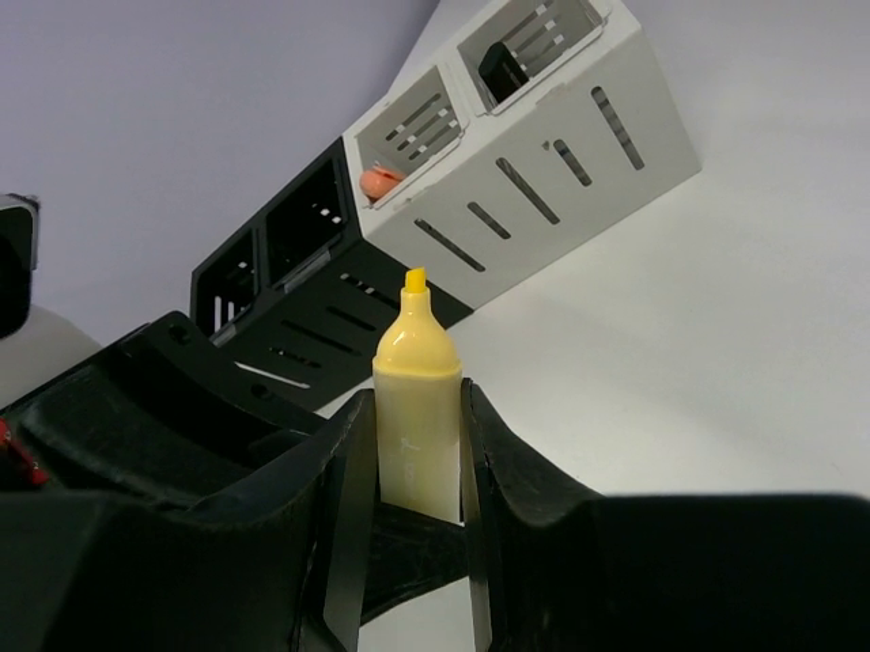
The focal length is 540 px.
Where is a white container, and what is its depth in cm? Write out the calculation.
Pixel: (518, 179)
Opposite edges: (364, 230), (651, 52)
Size in the image = √((651 − 364)² + (230 − 52)²) = 338 px
Real size ≈ 18.4 cm
Depth = focal length × real size ÷ size in the image = 540 × 18.4 ÷ 338 = 29.4 cm
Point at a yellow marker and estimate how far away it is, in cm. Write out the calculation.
Pixel: (418, 367)
Opposite edges: (417, 269), (417, 510)
Size in the image = 510 − 269 = 241 px
Real size ≈ 6.5 cm
Depth = focal length × real size ÷ size in the image = 540 × 6.5 ÷ 241 = 14.6 cm
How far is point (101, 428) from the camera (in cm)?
13.8
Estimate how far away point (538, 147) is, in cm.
30.5
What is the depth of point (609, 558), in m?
0.032
